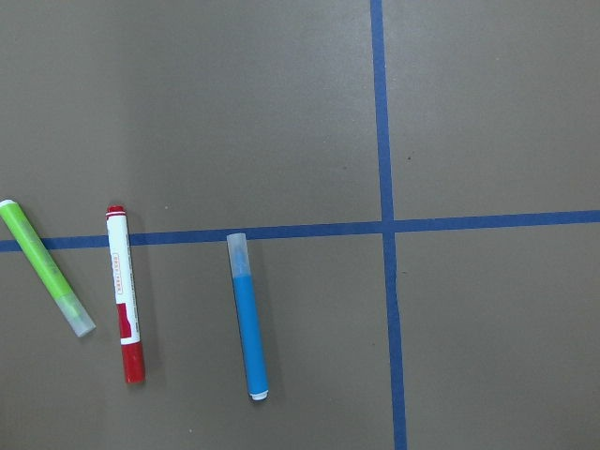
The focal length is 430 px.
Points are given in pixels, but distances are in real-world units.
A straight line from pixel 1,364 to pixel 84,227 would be 134 mm long.
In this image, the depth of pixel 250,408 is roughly 352 mm.
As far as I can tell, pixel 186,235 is 367 mm from the camera.
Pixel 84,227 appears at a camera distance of 371 mm.
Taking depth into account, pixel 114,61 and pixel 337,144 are 211 mm apart.
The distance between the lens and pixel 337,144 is 368 mm.
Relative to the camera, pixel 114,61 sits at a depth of 383 mm.
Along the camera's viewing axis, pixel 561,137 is 361 mm out.
